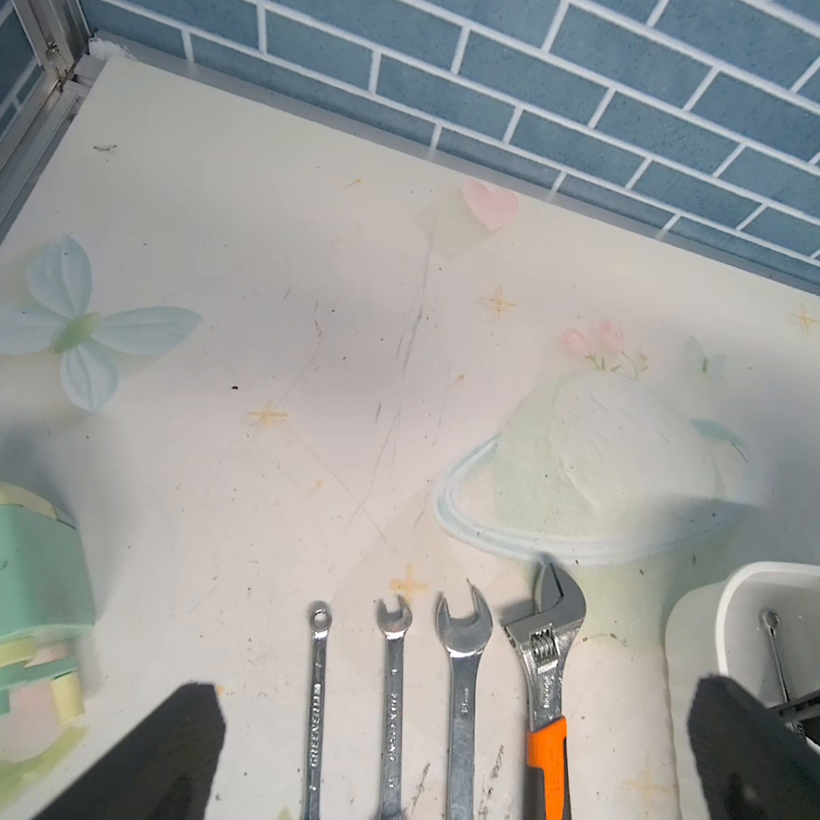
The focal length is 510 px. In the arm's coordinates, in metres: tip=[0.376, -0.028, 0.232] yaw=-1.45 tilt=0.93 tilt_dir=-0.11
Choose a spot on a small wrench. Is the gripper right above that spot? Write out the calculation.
Small wrench: at (321, 617)
Spot straight below the gripper: (339, 656)
Gap right in the picture ≈ -0.013 m
Gap up in the picture ≈ 0.020 m
Picture right, in the arm's axes = (cos(yaw), sin(yaw)) = (cos(-1.45), sin(-1.45)) = (0.121, -0.993)
Picture up, in the arm's axes = (-sin(yaw), cos(yaw)) = (0.993, 0.121)
Move = gap right × picture right + gap up × picture up = -0.013 × (0.121, -0.993) + 0.020 × (0.993, 0.121) = (0.018, 0.015) m
Target = tip + move = (0.376, -0.028) + (0.018, 0.015) = (0.394, -0.013) m
Length of the move = √(0.018² + 0.015²) = 0.023 m
Lined up (within 0.02 m)? 0.023 ≥ 0.02, so no
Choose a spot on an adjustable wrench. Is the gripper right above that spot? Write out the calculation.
Adjustable wrench: at (543, 635)
Spot straight below the gripper: (339, 656)
Gap right in the picture ≈ 0.121 m
Gap up in the picture ≈ 0.010 m
Picture right, in the arm's axes = (cos(yaw), sin(yaw)) = (cos(-1.45), sin(-1.45)) = (0.121, -0.993)
Picture up, in the arm's axes = (-sin(yaw), cos(yaw)) = (0.993, 0.121)
Move = gap right × picture right + gap up × picture up = 0.121 × (0.121, -0.993) + 0.010 × (0.993, 0.121) = (0.025, -0.119) m
Target = tip + move = (0.376, -0.028) + (0.025, -0.119) = (0.401, -0.147) m
Length of the move = √(0.025² + (-0.119)²) = 0.122 m
Lined up (within 0.02 m)? 0.122 ≥ 0.02, so no
